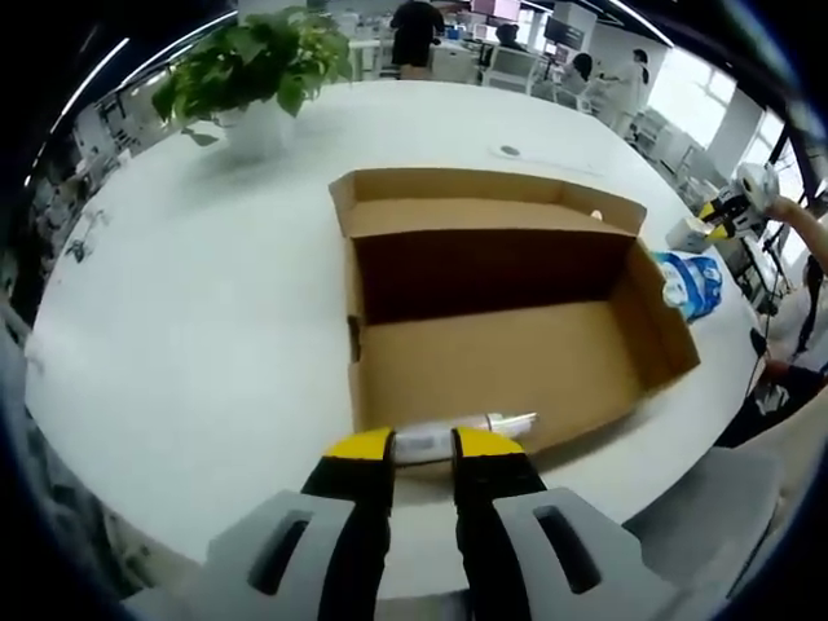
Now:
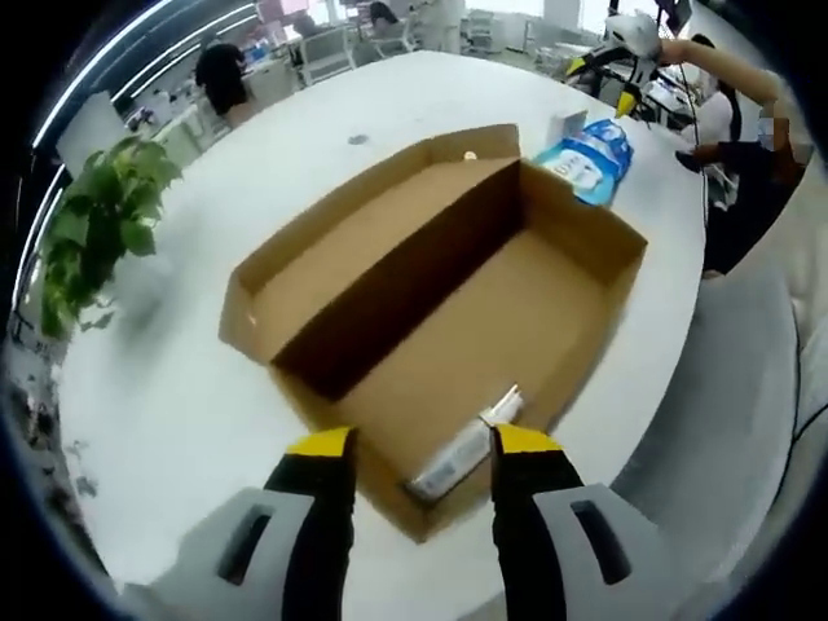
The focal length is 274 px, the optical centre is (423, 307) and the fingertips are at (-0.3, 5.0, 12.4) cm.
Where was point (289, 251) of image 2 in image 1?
[407, 189]
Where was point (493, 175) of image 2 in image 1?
[611, 234]
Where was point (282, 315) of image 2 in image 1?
[379, 220]
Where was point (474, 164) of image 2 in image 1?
[596, 222]
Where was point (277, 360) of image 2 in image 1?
[359, 242]
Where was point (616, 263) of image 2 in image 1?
[665, 374]
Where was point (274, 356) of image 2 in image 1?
[358, 237]
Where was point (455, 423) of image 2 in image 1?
[460, 410]
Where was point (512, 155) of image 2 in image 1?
[632, 232]
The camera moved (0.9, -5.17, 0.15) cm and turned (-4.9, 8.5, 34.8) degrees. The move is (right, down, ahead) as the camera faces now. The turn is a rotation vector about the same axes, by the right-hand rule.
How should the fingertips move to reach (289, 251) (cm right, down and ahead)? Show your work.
Same point in image 1: (407, 189)
Lens distortion: small
Without the rotation = (407, 189) rotated by (4.9, -8.5, -34.8) degrees = (289, 202)
Shift in y = 202 - 251 = -49 px
Pixels from centre = 202 - 307 = -105 px
Depth = (focal length · move down - pixels from centre · move ahead) / shift = (274 · (-5.17) - (-105) · 0.15) / (-49) = (-1416.58 - (-15.75)) / (-49) = -1400.83 / (-49) = 28.6 cm
Right of the camera ≈ -15.7 cm
Down from the camera ≈ -6.5 cm
From the fingertips = (right, down, depth) - fingertips = (-15.7, -6.5, 28.6) - (-0.3, 5.0, 12.4) = (-15.4, -11.5, 16.2) cm
Between the fingers? no
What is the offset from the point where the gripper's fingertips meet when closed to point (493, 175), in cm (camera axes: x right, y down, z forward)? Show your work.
Same point in image 1: (611, 234)
Lens distortion: too large to triangulate
Estimated depth ≈ 22.3 cm
Right of the camera ≈ 6.3 cm
Down from the camera ≈ -12.1 cm
From the fingertips = (right, down, depth) - fingertips = (6.3, -12.1, 22.3) - (-0.3, 5.0, 12.4) = (6.6, -17.1, 9.9) cm
Between the fingers? no
